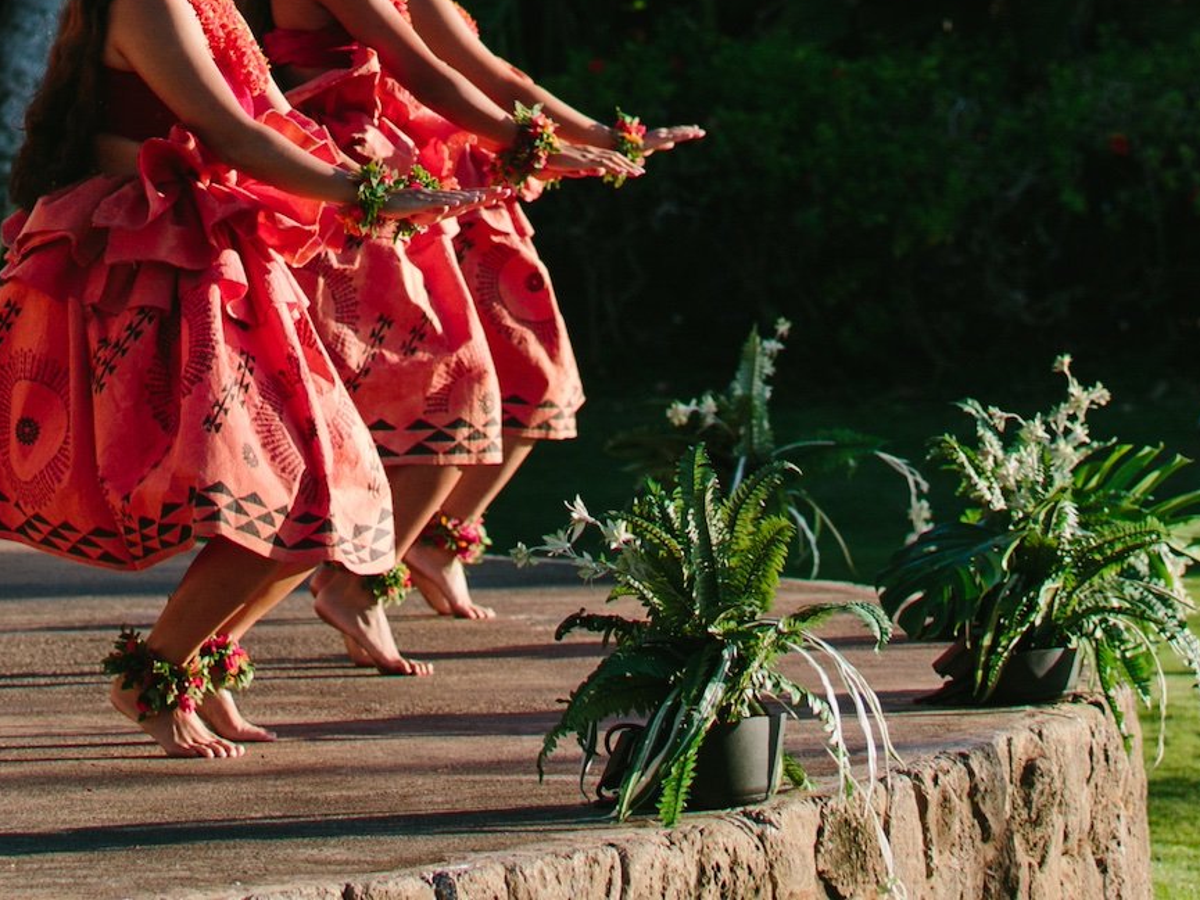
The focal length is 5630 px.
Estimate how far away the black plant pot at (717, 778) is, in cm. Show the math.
Opposite edges: (601, 774), (782, 753)
Physical size: about 26.5 cm
Size in pixels = sqrt((782 - 601)^2 + (774 - 753)^2) = 182 px
Distance from the camera = focal length * physical size / size in pixels = 5630 * 26.5 / 182 = 819.8 cm
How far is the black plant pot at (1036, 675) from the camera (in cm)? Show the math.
Opposite edges: (998, 679), (1079, 675)
Physical size: about 14.6 cm
Size in pixels = sqrt((1079 - 998)^2 + (679 - 675)^2) = 81 px
Distance from the camera = focal length * physical size / size in pixels = 5630 * 14.6 / 81 = 1014.8 cm
